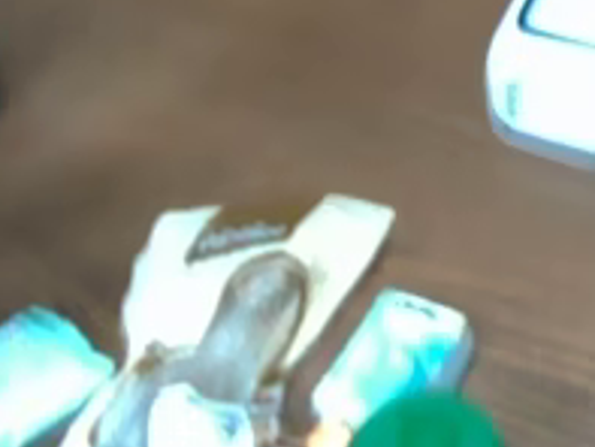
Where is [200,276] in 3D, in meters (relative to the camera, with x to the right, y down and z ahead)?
(-0.050, 0.028, 0.568)

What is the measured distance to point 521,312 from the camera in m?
0.52

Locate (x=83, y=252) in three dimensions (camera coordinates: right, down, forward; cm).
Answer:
(-13.2, 1.6, 66.7)

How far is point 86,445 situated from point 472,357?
0.20 m

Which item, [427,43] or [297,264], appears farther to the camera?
[427,43]

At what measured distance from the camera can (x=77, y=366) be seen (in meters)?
0.58

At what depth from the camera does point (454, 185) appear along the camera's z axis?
59.4cm

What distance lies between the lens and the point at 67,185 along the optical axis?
2.364ft

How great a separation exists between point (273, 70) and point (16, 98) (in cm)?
22.0

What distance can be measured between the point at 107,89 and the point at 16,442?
1.029ft

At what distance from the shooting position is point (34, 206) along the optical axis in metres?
0.72

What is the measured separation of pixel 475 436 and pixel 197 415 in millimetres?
148

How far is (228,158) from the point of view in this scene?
68.3cm

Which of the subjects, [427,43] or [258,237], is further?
[427,43]

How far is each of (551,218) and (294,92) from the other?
0.23 m

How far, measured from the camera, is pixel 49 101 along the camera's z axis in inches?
31.62

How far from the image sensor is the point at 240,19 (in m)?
0.80

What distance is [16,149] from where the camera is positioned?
2.529 feet

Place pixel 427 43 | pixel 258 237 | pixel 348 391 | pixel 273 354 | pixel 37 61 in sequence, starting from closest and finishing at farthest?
1. pixel 348 391
2. pixel 273 354
3. pixel 258 237
4. pixel 427 43
5. pixel 37 61

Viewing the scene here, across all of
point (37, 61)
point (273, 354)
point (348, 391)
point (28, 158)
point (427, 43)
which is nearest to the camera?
point (348, 391)

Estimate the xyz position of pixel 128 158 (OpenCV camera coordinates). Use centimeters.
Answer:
(-11.4, -4.7, 71.7)

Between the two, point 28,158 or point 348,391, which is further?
point 28,158

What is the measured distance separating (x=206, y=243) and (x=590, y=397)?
0.24 metres
